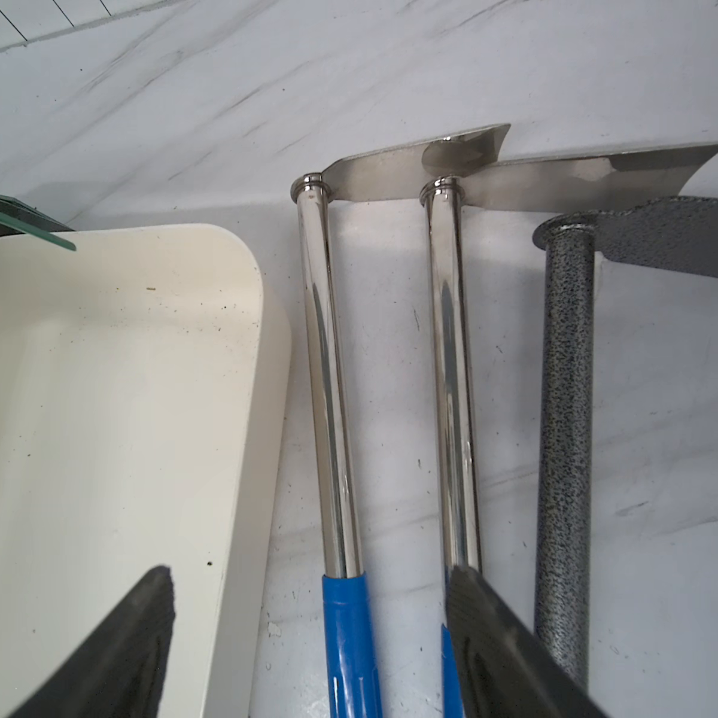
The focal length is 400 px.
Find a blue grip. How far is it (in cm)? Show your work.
Pixel: (353, 679)
Edge pixels: (326, 648), (373, 645)
Size in the image = sqrt((373 - 326)^2 + (648 - 645)^2) = 47 px
Physical size: about 2.5 cm
Depth = focal length * physical size / size in the image = 400 * 2.5 / 47 = 21.3 cm
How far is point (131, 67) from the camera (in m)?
0.429
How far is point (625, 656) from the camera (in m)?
0.195
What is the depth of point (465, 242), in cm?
27.1
